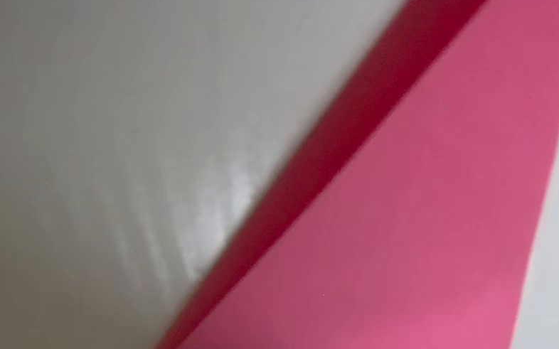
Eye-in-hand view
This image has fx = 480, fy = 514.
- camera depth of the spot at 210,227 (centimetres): 7
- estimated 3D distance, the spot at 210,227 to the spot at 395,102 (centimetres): 3
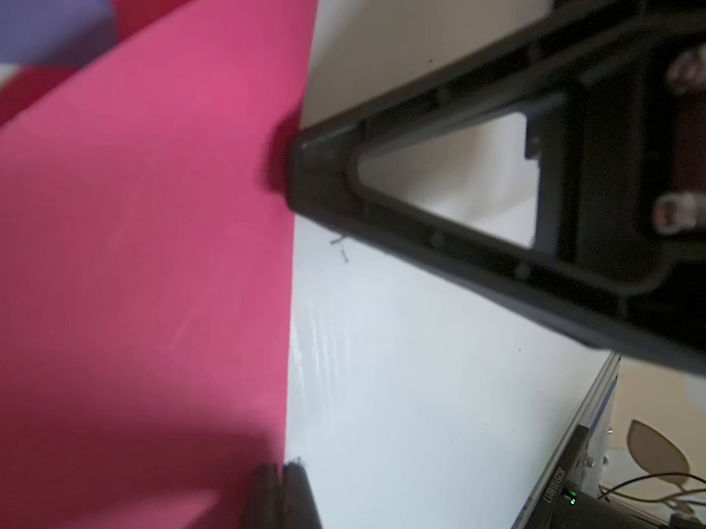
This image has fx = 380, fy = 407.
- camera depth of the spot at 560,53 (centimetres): 8
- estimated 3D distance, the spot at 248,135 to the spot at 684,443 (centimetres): 73
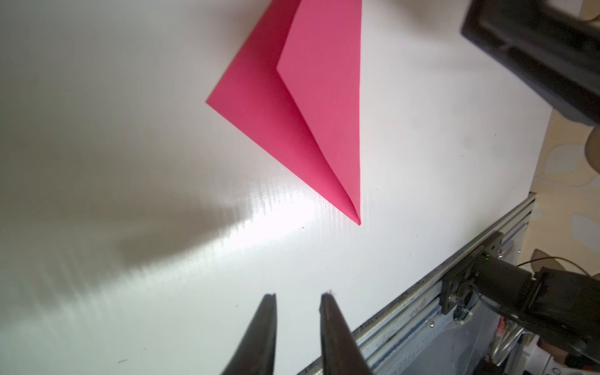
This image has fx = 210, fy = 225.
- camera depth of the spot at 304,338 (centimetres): 19
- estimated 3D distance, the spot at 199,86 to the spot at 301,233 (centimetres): 11
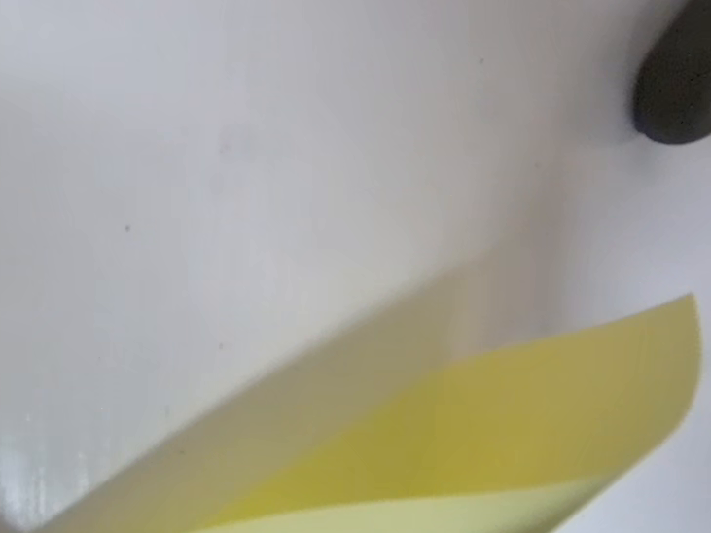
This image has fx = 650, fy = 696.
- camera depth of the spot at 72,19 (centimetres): 7
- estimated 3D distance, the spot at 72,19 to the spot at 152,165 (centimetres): 2
